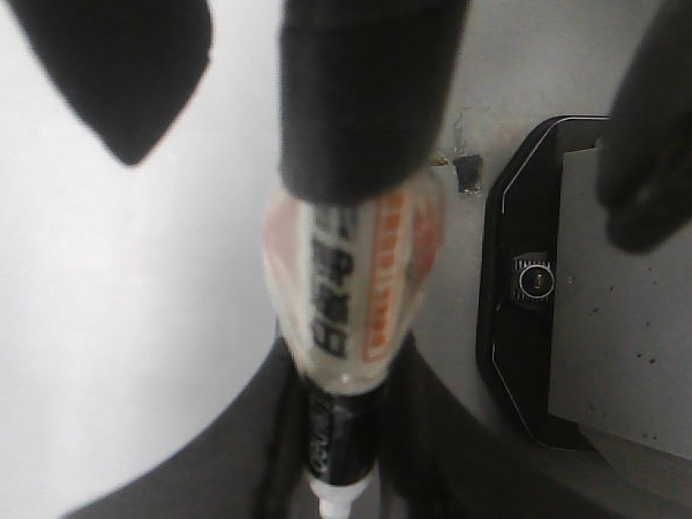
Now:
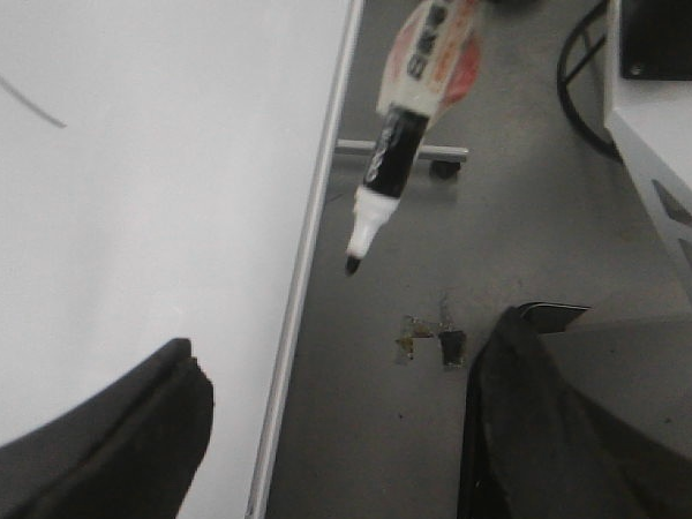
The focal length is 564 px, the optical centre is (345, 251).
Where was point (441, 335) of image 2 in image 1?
[456, 161]
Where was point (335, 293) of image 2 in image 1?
hidden
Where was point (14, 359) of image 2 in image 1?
out of view
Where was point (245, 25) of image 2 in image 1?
out of view
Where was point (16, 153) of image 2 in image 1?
out of view
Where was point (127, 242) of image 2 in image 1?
hidden
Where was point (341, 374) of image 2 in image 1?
hidden
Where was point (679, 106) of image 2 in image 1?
out of view
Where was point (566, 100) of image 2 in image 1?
out of view
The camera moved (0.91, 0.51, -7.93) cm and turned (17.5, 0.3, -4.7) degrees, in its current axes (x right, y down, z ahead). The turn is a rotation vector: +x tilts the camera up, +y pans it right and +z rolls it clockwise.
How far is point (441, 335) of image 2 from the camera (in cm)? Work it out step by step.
In image 1: (456, 161)
Lens distortion: small
Corrected for the turn = (456, 161) rotated by (-17.5, -0.3, 4.7) degrees = (453, 344)
Shift in x = 453 - 441 = 12 px
Pixels from centre = 453 - 345 = 108 px
Depth = (focal length * move right - pixels from centre * move ahead) / shift = (564 * 0.91 - 108 * (-7.93)) / 12 = (513.24 - (-856.44)) / 12 = 1369.68 / 12 = 114.1 cm
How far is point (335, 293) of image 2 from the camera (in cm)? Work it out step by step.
In image 1: hidden, so can't triangulate
Estimated depth ≈ 117.8 cm
